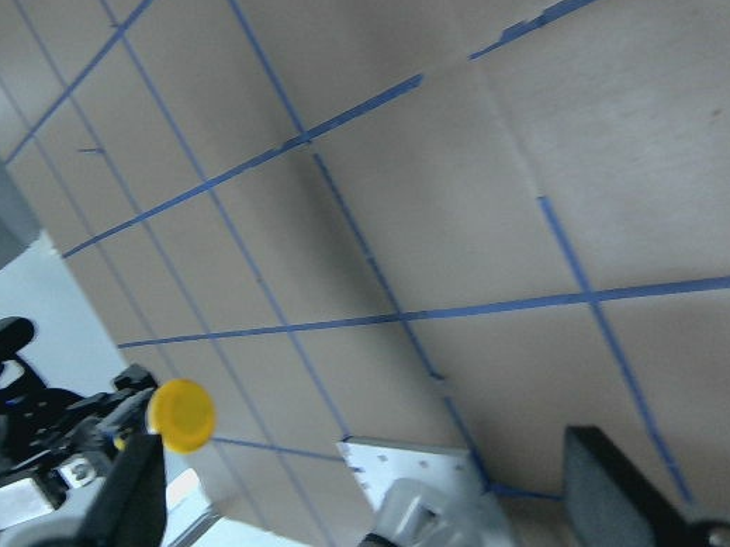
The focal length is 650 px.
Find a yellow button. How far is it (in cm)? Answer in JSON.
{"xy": [179, 409], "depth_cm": 41.4}
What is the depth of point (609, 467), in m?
0.124
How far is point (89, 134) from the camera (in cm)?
110.6
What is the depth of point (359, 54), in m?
0.634
